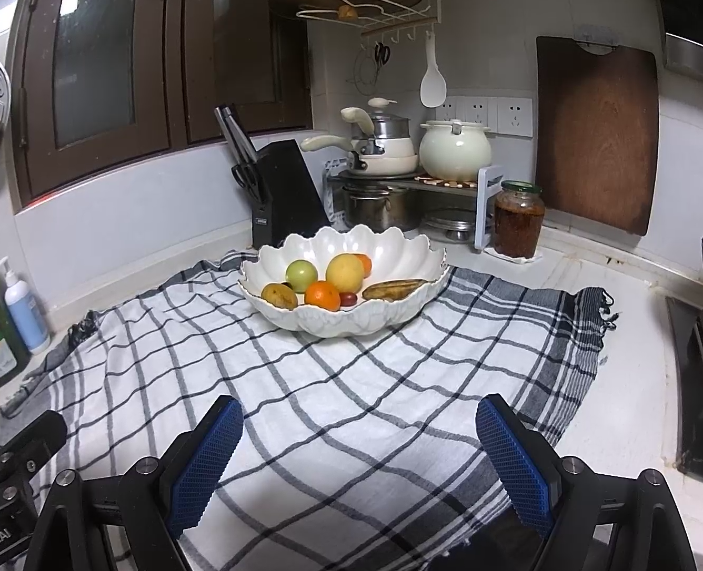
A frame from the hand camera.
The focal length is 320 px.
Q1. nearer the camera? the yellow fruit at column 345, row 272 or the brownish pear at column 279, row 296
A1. The brownish pear is closer to the camera.

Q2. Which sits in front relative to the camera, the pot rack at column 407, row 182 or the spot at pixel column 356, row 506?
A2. The spot at pixel column 356, row 506, I think.

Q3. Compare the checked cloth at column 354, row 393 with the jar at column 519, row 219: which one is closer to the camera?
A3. The checked cloth is nearer.

